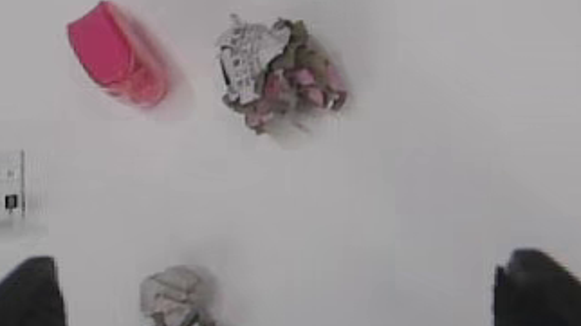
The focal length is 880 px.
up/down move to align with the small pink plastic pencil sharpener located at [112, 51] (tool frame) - down: 0.040m
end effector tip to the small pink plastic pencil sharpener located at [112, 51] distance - 0.197m
